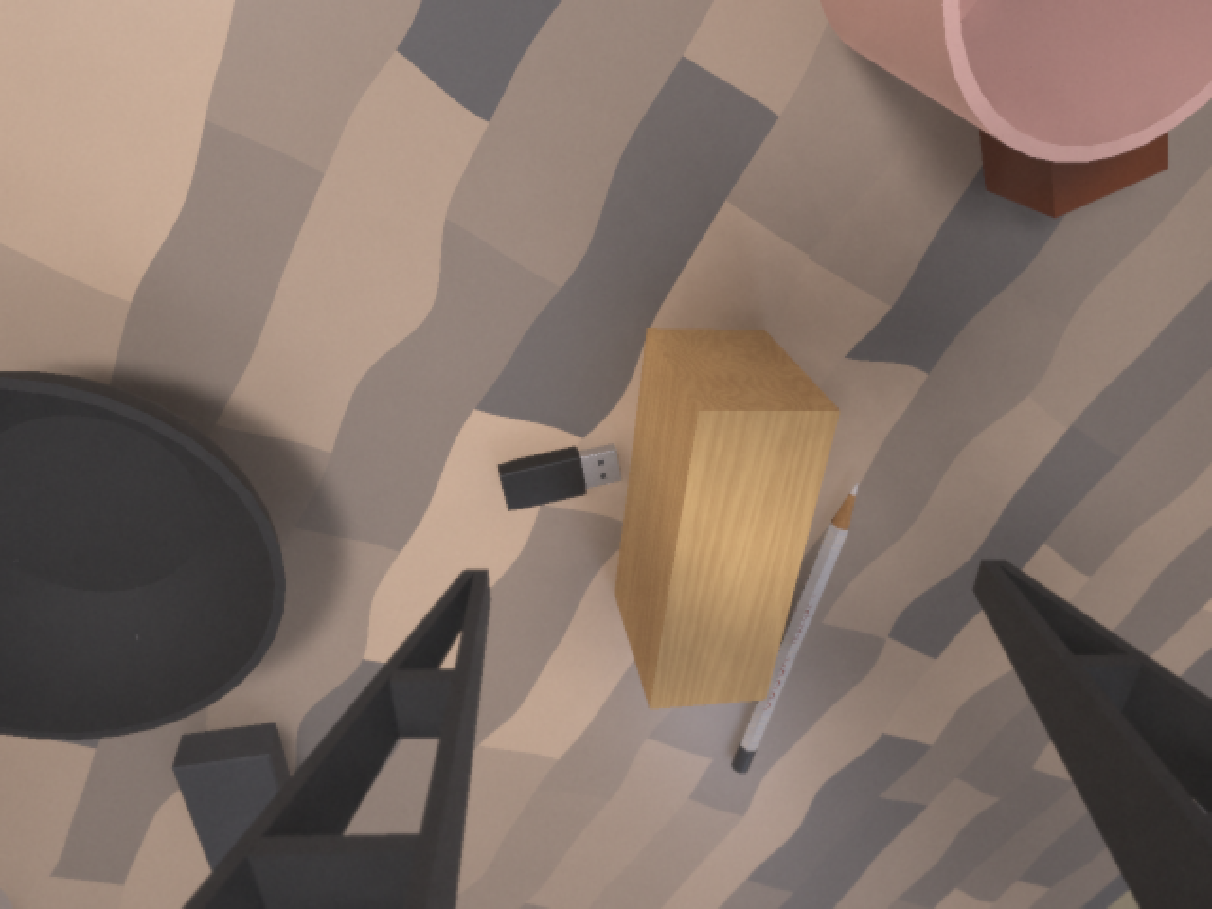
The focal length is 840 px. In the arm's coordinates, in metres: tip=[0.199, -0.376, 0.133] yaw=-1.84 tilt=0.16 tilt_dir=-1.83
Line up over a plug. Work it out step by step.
Plug: pixel (557, 476)
Where the gripper would land: (581, 278)
Error right in the picture ~ -0.010 m
Error up in the picture ~ -0.061 m
Picture right, in the arm's axes = (cos(yaw), sin(yaw)) = (cos(-1.84), sin(-1.84)) = (-0.266, -0.964)
Picture up, in the arm's axes = (-sin(yaw), cos(yaw)) = (0.964, -0.266)
Move = error right * picture right + error up * picture up = -0.010 * (-0.266, -0.964) + (-0.061) * (0.964, -0.266) = (-0.056, 0.026) m
Target = tip + move = (0.199, -0.376) + (-0.056, 0.026) = (0.143, -0.350) m
Distance to move = sqrt((-0.056)**2 + 0.026**2) = 0.062 m
Lined up to begin with (within 0.02 m)? 0.062 >= 0.02, so no
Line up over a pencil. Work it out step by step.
Pencil: pixel (796, 631)
Where the gripper would land: (581, 278)
Error right in the picture ~ 0.080 m
Error up in the picture ~ -0.142 m
Picture right, in the arm's axes = (cos(yaw), sin(yaw)) = (cos(-1.84), sin(-1.84)) = (-0.266, -0.964)
Picture up, in the arm's axes = (-sin(yaw), cos(yaw)) = (0.964, -0.266)
Move = error right * picture right + error up * picture up = 0.080 * (-0.266, -0.964) + (-0.142) * (0.964, -0.266) = (-0.158, -0.039) m
Target = tip + move = (0.199, -0.376) + (-0.158, -0.039) = (0.041, -0.415) m
Distance to move = sqrt((-0.158)**2 + (-0.039)**2) = 0.163 m
Lined up to begin with (within 0.02 m)? 0.163 >= 0.02, so no
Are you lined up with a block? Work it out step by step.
Block: pixel (716, 512)
Where the gripper would land: (581, 278)
Error right in the picture ~ 0.027 m
Error up in the picture ~ -0.048 m
Picture right, in the arm's axes = (cos(yaw), sin(yaw)) = (cos(-1.84), sin(-1.84)) = (-0.266, -0.964)
Picture up, in the arm's axes = (-sin(yaw), cos(yaw)) = (0.964, -0.266)
Move = error right * picture right + error up * picture up = 0.027 * (-0.266, -0.964) + (-0.048) * (0.964, -0.266) = (-0.053, -0.013) m
Target = tip + move = (0.199, -0.376) + (-0.053, -0.013) = (0.146, -0.389) m
Distance to move = sqrt((-0.053)**2 + (-0.013)**2) = 0.055 m
Lined up (within 0.02 m)? 0.055 >= 0.02, so no
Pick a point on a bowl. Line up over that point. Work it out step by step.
Bowl: pixel (124, 563)
Where the gripper would land: (581, 278)
Error right in the picture ~ -0.142 m
Error up in the picture ~ -0.078 m
Picture right, in the arm's axes = (cos(yaw), sin(yaw)) = (cos(-1.84), sin(-1.84)) = (-0.266, -0.964)
Picture up, in the arm's axes = (-sin(yaw), cos(yaw)) = (0.964, -0.266)
Move = error right * picture right + error up * picture up = -0.142 * (-0.266, -0.964) + (-0.078) * (0.964, -0.266) = (-0.037, 0.158) m
Target = tip + move = (0.199, -0.376) + (-0.037, 0.158) = (0.162, -0.218) m
Distance to move = sqrt((-0.037)**2 + 0.158**2) = 0.162 m
Lined up to begin with (within 0.02 m)? 0.162 >= 0.02, so no
